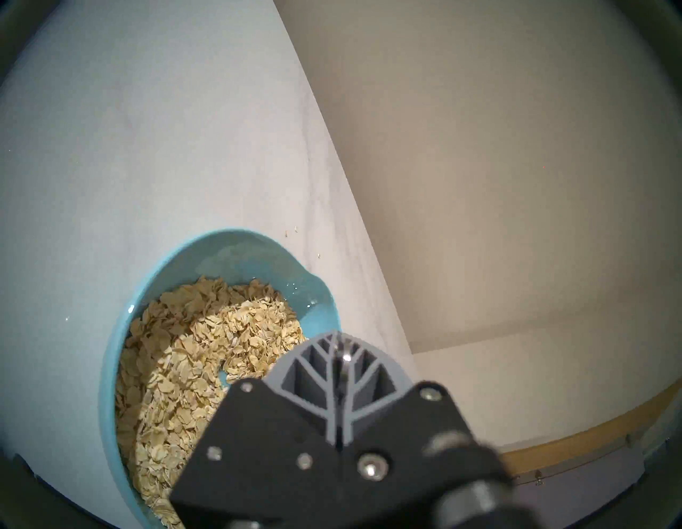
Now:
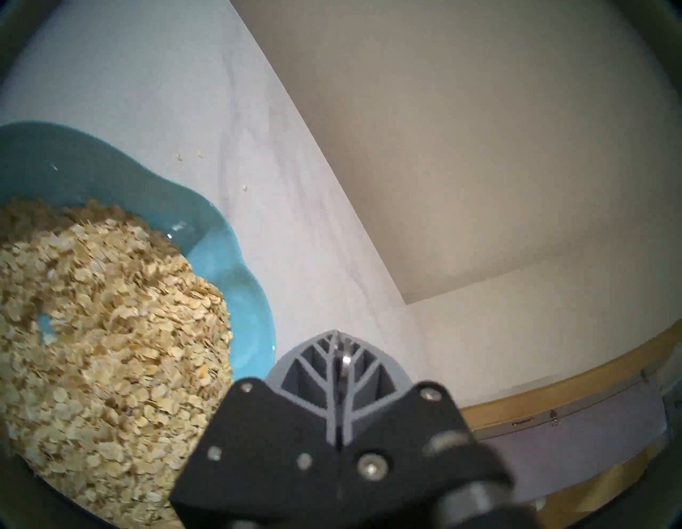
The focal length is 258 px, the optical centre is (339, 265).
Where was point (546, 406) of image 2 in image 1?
[534, 465]
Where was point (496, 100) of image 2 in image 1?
[516, 182]
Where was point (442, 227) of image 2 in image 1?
[453, 286]
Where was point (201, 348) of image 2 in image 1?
hidden
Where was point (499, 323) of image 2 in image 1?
[496, 382]
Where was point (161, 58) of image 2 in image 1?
[268, 136]
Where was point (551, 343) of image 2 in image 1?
[543, 405]
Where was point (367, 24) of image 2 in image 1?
[414, 104]
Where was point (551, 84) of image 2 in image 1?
[567, 170]
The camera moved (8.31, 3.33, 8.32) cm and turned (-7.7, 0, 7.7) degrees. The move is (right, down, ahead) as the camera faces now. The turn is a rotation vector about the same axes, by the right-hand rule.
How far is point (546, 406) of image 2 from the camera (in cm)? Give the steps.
Same point in image 1: (534, 465)
Lens distortion: too large to triangulate
Depth ≈ 100.1 cm
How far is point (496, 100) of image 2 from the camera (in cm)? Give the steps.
Same point in image 1: (516, 182)
Lens distortion: too large to triangulate
Depth ≈ 74.5 cm
